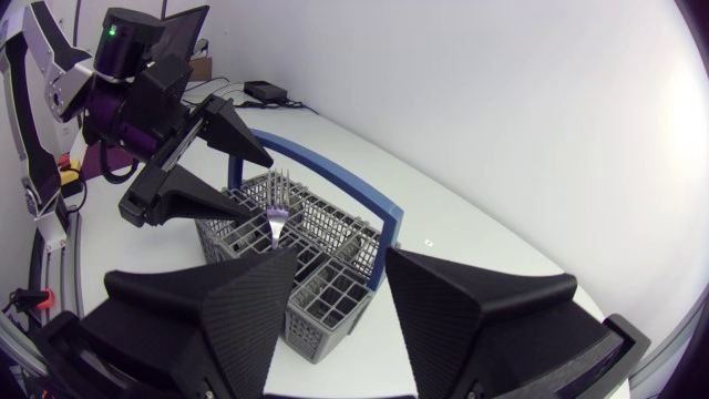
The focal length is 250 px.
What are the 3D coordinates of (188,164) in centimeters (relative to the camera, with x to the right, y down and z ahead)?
(-38.6, -5.5, 54.0)

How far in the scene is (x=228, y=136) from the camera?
0.229 meters

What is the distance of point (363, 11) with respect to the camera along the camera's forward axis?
725mm

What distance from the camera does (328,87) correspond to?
0.954m

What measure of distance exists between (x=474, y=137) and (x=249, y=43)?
1383 millimetres

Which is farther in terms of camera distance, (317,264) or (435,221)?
(435,221)

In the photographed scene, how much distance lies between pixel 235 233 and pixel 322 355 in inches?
6.62

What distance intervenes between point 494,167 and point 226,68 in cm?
186.6

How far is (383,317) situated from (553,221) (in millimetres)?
543

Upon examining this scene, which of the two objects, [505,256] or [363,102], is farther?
[363,102]

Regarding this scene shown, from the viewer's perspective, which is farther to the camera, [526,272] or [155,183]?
[526,272]

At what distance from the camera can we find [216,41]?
65.53 inches

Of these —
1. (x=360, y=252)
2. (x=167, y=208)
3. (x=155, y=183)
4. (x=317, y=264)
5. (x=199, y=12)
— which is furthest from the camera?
(x=199, y=12)

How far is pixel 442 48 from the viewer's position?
0.598 meters

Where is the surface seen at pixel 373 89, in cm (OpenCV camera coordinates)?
(10.0, -33.1, 80.9)

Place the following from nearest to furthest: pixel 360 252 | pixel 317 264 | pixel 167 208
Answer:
pixel 167 208 → pixel 317 264 → pixel 360 252

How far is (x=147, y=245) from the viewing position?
1.061 ft

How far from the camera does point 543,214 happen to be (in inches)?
20.54

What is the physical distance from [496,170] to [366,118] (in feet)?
1.573

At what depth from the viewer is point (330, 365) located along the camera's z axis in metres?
0.255

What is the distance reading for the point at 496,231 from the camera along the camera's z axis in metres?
0.568

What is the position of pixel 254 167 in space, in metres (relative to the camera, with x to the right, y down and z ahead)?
(-0.221, -0.046, 0.590)

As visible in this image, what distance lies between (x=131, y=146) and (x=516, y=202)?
78.3 centimetres
